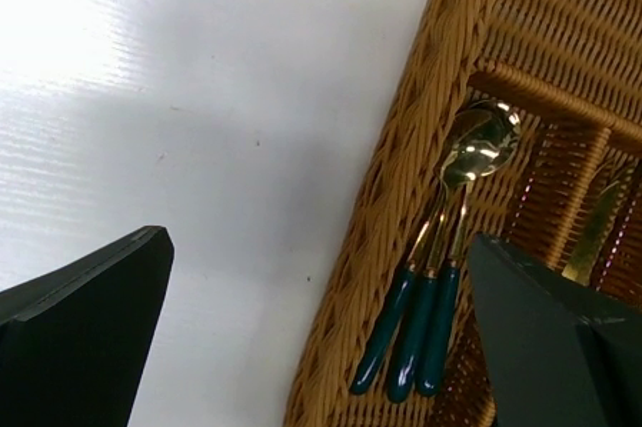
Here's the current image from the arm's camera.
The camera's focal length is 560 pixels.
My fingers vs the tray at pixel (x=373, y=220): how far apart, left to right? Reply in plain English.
To be in line with the tray at pixel (x=373, y=220), the fingertips should slide 24 mm right.
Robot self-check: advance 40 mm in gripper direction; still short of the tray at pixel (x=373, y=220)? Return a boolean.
True
